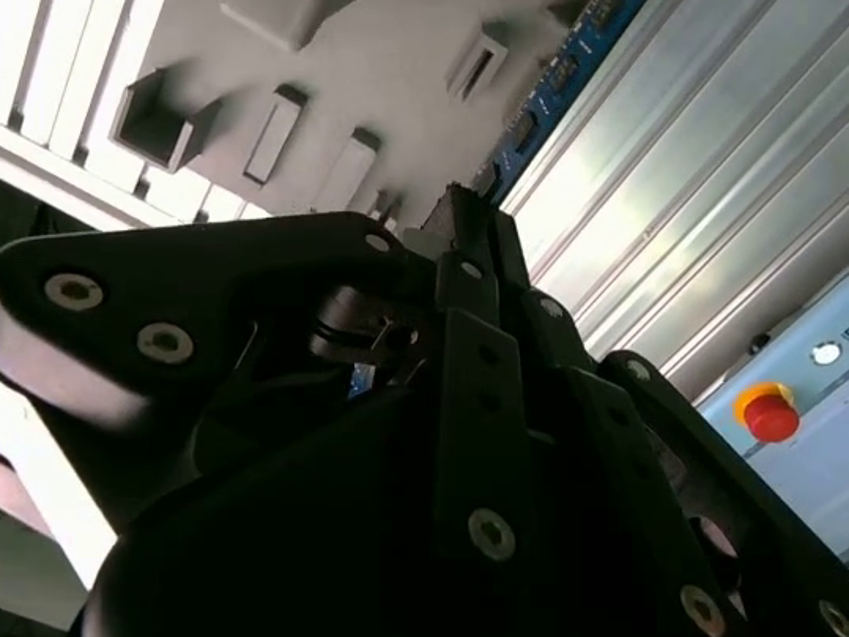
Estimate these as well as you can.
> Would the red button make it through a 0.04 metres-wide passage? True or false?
true
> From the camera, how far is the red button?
0.371 metres
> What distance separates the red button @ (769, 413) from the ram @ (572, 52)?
0.306 metres
